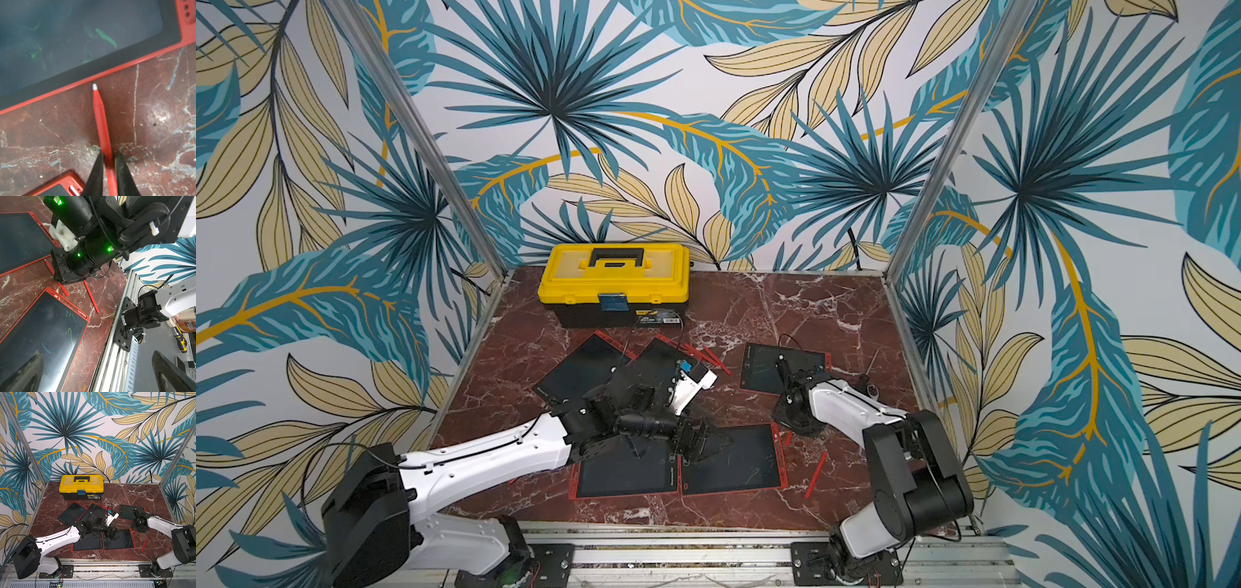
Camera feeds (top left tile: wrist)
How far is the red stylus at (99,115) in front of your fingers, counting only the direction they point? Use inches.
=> 0.3 inches
